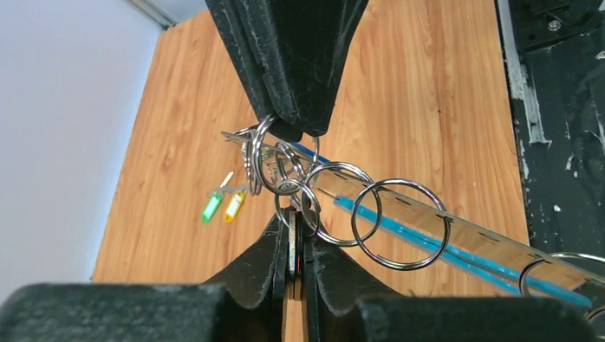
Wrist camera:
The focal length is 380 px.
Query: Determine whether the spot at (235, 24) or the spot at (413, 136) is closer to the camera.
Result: The spot at (235, 24), I think.
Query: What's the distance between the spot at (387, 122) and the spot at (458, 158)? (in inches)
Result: Estimated: 4 inches.
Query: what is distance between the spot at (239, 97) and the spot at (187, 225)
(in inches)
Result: roughly 9 inches
